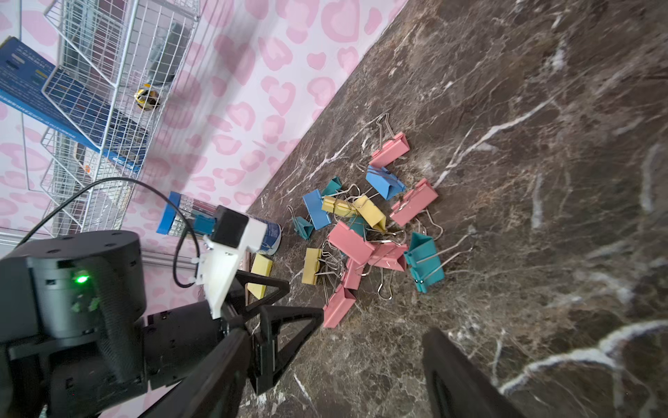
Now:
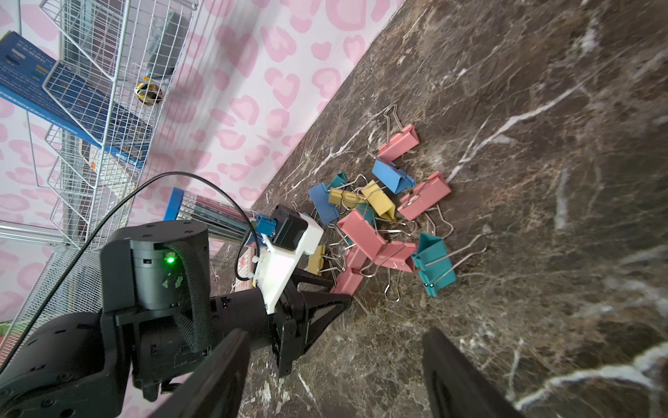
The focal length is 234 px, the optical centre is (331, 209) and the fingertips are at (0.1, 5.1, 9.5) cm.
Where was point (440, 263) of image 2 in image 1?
[430, 261]
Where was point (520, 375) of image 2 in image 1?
[502, 363]
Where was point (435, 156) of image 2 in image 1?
[425, 162]
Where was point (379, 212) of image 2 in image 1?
[371, 223]
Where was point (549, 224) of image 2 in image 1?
[526, 223]
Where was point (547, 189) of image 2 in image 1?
[525, 192]
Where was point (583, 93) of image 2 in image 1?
[554, 106]
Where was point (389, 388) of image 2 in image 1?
[382, 383]
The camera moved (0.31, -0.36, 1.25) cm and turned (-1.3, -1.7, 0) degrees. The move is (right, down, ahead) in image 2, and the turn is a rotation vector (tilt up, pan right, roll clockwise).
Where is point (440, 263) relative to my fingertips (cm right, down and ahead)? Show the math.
Same point in image 1: (430, 261)
Lens distortion: small
Without the rotation = (430, 261) rotated by (1.3, 1.7, 0) degrees = (438, 256)
Shift in y = 256 - 263 = -7 px, too small to triangulate
Estimated depth: about 19.4 cm
Right of the camera: about 9.1 cm
Down from the camera: about 4.2 cm
From the fingertips = (right, down, depth) - fingertips = (9.1, 4.2, 19.4) - (0.1, 5.1, 9.5) = (9.0, -0.9, 9.9) cm
Would the fingertips close on that exact spot? no
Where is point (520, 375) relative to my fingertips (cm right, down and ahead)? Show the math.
Same point in image 1: (502, 363)
Lens distortion: small
Without the rotation = (502, 363) rotated by (1.3, 1.7, 0) degrees = (510, 359)
Shift in y = 359 - 375 = -16 px
Pixels from centre = 359 - 209 = 150 px
Depth = (focal length * move down - pixels from centre * move ahead) / shift = (234 * (-0.36) - 150 * 1.25) / (-16) = (-84.24 - 187.5) / (-16) = -271.74 / (-16) = 17.0 cm
Right of the camera: about 13.8 cm
Down from the camera: about 11.3 cm
From the fingertips = (right, down, depth) - fingertips = (13.8, 11.3, 17.0) - (0.1, 5.1, 9.5) = (13.7, 6.2, 7.5) cm
Would the fingertips close on that exact spot? no
